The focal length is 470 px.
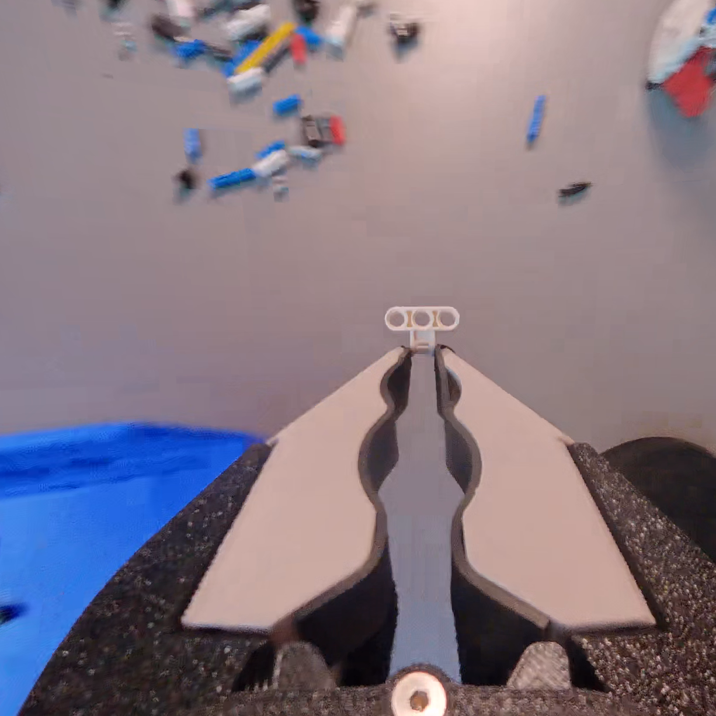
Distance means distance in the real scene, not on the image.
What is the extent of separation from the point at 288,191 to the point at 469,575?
24.2 centimetres

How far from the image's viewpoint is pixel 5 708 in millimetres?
236

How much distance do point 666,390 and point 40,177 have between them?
0.348 meters

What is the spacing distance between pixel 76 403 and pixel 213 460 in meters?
0.091

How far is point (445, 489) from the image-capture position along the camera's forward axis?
0.756ft

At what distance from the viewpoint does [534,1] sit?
0.898 feet

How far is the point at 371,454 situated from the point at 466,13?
0.285 metres

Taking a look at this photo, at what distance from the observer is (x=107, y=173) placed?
28.5cm

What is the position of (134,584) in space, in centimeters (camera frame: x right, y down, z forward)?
(-3.2, 3.4, 7.2)

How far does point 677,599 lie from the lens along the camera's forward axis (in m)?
0.057

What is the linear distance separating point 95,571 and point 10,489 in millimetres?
55

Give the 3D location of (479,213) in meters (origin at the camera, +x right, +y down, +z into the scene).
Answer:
(0.068, -0.076, 0.255)

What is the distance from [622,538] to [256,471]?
2.61 inches

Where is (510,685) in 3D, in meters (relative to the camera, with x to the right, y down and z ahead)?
(0.019, 0.041, 0.052)

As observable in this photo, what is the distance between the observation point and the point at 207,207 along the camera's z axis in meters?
0.275

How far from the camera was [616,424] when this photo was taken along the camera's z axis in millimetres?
224

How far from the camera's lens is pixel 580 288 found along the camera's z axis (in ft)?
0.788

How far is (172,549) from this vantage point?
77 millimetres
